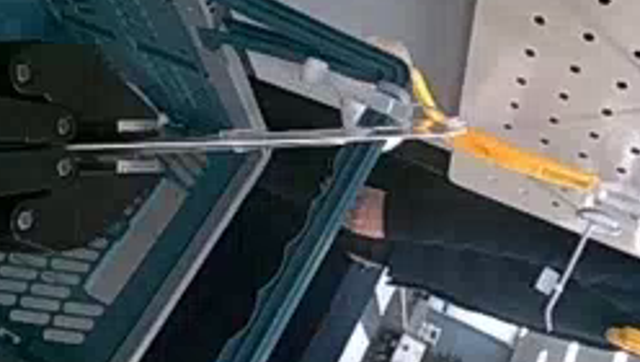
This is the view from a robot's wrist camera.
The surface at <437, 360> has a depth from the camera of 5.64 m.
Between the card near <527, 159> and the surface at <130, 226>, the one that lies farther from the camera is the surface at <130, 226>.
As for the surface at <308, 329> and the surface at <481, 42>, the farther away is the surface at <308, 329>.
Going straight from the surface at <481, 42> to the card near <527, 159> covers 0.09 m.
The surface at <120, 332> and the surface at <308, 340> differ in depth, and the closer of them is the surface at <120, 332>.
